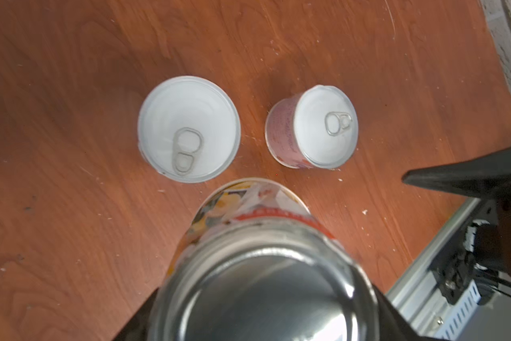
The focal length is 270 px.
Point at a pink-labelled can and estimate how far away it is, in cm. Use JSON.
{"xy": [311, 126], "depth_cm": 25.0}
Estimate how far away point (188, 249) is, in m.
0.074
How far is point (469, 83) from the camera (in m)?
0.468
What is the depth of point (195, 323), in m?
0.070
